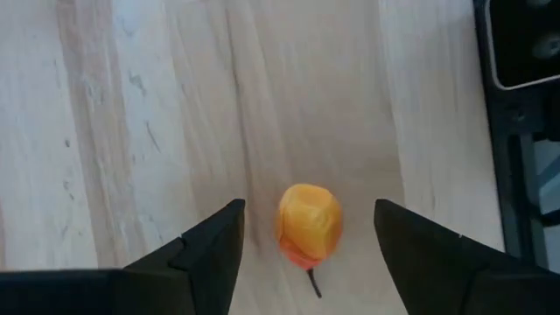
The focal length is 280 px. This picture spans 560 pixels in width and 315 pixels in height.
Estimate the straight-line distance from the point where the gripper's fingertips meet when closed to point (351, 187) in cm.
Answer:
2.6

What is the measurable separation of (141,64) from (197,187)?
58 millimetres

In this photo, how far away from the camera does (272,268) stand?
123mm

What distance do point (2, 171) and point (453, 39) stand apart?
8.00 inches

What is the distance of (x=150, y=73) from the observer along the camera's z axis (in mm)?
120

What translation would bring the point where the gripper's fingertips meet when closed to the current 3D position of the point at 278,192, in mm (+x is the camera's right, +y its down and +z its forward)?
(-12, -5, 13)

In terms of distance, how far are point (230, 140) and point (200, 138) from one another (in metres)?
0.01

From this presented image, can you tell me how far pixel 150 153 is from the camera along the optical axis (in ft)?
0.40

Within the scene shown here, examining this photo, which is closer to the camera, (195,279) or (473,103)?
(195,279)

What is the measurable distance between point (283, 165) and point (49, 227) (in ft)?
0.34

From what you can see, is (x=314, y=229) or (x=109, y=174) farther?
(x=109, y=174)

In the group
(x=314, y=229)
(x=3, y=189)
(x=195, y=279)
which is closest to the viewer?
(x=195, y=279)

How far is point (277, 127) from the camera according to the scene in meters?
0.12

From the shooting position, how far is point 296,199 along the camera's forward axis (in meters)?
0.10

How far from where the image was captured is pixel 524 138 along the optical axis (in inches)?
4.79

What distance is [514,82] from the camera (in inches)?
4.45

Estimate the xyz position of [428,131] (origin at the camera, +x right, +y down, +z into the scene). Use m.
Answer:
(0.064, -0.013, 0.124)

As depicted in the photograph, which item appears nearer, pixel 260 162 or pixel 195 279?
pixel 195 279

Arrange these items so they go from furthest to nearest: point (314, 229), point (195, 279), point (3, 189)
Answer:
1. point (3, 189)
2. point (314, 229)
3. point (195, 279)

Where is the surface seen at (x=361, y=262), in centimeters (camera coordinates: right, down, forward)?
(3.5, 4.5, 12.4)

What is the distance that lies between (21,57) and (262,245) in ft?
0.43

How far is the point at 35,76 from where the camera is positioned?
0.12 meters

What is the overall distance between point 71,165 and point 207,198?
2.36 inches

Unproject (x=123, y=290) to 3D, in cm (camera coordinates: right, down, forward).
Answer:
(-2.2, 1.8, 3.9)

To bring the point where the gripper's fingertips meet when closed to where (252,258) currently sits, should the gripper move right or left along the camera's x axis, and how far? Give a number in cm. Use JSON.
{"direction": "left", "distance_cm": 2.3}

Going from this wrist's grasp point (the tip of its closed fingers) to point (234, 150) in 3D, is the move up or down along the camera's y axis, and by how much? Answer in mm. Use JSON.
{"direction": "up", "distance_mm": 23}

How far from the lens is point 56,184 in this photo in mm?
120
